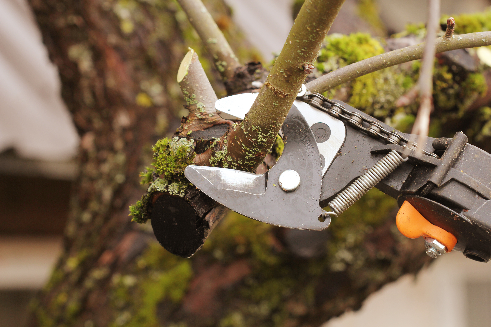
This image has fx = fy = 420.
Give me the depth of the pruner head at <274, 185>. Roughly is fine.
=> 23 centimetres
Range to the orange plastic piece at <421, 226>? Roughly is fine.
=> 24 centimetres
Give me the depth of the metal spring at <365, 182>. Roughly is fine.
=> 23 centimetres
Tell me how far into the scene the metal chain at <359, 121> sits, measured from the camera. Roughly is fine.
=> 25 centimetres
Report the depth value at the spot at pixel <369, 66>. Roughly is fine.
=> 25 centimetres
